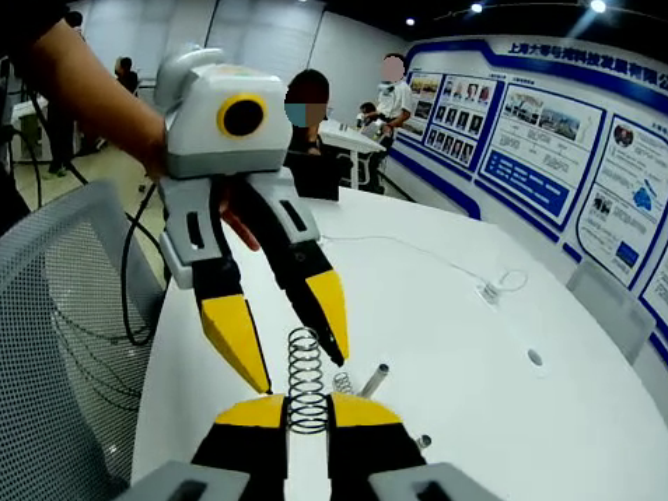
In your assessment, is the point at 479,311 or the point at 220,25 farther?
the point at 220,25

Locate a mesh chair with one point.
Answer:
(41, 374)

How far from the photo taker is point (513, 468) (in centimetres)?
22.8

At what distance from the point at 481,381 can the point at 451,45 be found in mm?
4171

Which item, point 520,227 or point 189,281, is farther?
point 520,227

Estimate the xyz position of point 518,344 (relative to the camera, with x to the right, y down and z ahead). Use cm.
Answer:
(34.6, 17.1, 45.0)

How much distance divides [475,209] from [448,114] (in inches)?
51.36

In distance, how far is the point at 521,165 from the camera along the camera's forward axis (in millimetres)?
2180

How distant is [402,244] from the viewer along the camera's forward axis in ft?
2.19

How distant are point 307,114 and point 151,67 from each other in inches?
161.49

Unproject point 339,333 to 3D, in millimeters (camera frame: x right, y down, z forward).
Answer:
(3, 41, 141)

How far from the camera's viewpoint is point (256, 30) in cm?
344.4

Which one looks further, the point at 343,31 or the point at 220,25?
the point at 343,31

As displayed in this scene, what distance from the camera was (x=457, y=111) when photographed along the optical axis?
9.839 ft

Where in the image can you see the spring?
(305, 358)

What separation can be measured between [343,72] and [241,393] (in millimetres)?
4895

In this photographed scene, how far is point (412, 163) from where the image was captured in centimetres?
394.3

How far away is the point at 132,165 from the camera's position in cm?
260.7

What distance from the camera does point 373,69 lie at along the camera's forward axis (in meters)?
4.17
